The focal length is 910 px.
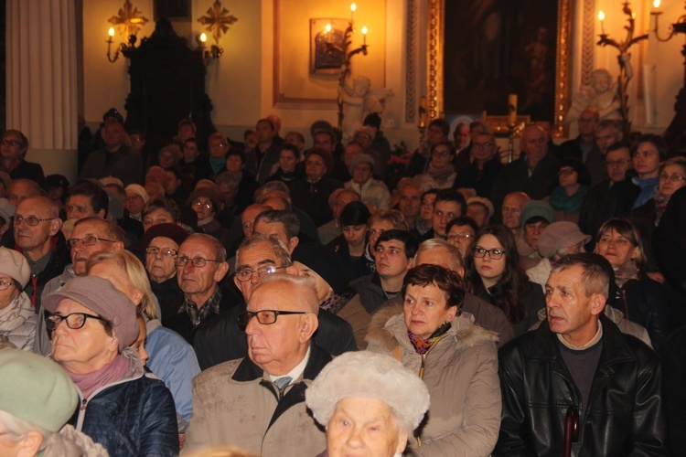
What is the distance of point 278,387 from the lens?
3.60 meters

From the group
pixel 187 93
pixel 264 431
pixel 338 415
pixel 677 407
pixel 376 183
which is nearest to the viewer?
pixel 338 415

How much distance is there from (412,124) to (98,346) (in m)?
14.2

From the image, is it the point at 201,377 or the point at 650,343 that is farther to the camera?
the point at 650,343

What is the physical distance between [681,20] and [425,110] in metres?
5.27

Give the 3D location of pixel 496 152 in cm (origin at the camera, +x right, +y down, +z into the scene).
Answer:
(173, -86, 1029)

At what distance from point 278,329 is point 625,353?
1650 millimetres

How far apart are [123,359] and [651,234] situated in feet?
14.3

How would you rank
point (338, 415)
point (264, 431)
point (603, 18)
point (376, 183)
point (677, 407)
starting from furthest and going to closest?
point (603, 18) > point (376, 183) > point (677, 407) > point (264, 431) > point (338, 415)

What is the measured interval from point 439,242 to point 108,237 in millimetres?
2030

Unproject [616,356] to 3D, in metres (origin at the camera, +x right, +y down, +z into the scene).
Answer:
(1.24, 0.58, 4.13)

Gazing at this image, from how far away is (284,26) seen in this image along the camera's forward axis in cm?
1753

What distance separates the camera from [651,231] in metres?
6.71

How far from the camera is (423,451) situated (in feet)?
12.4

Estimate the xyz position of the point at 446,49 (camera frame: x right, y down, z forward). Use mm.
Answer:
(1964, -3383, 17219)

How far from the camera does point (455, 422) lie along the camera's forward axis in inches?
156

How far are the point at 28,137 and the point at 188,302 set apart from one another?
5410 mm

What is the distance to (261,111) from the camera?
1759 cm

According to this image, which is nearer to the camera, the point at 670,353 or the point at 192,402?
the point at 192,402

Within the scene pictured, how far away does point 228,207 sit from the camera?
9.90m

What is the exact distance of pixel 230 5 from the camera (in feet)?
57.3

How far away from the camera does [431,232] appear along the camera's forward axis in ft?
26.4

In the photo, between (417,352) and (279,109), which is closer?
(417,352)
